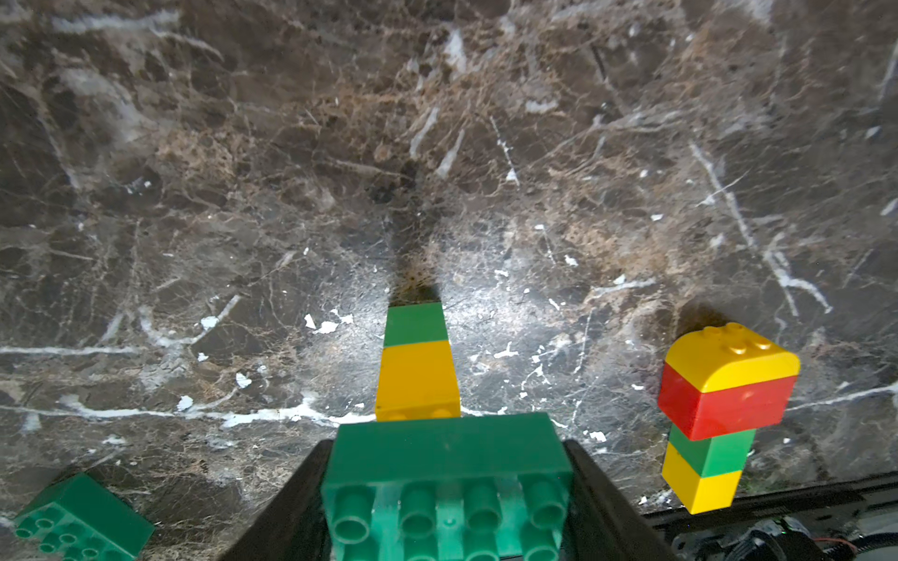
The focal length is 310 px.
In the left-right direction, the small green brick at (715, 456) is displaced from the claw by nineteen centimetres right.
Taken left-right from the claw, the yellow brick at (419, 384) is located one centimetre left.
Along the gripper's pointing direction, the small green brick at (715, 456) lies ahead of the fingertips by eight centimetres.
